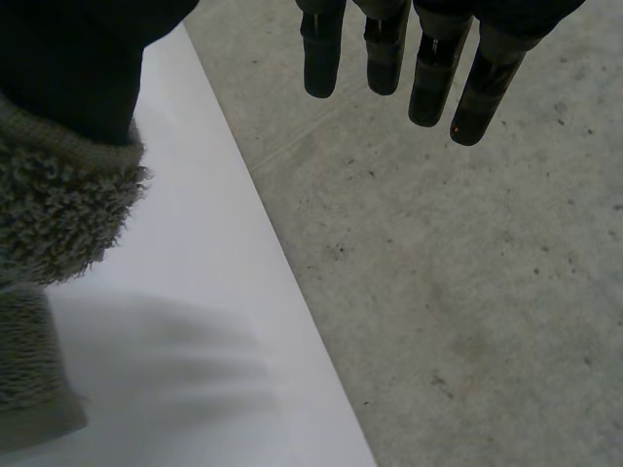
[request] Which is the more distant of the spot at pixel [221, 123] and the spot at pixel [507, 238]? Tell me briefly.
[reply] The spot at pixel [221, 123], I'd say.
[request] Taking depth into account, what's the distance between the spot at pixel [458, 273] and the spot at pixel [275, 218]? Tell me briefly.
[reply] ~27.5 cm
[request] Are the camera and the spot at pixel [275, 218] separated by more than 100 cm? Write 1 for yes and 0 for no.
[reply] 0
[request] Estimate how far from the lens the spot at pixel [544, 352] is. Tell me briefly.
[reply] I'd say 39.8 cm.
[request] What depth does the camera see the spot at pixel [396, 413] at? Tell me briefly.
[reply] About 44.0 cm from the camera.
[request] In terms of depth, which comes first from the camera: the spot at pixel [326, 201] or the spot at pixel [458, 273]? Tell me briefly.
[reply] The spot at pixel [458, 273].
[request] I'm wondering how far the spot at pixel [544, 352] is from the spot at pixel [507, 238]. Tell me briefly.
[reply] roughly 12.9 cm
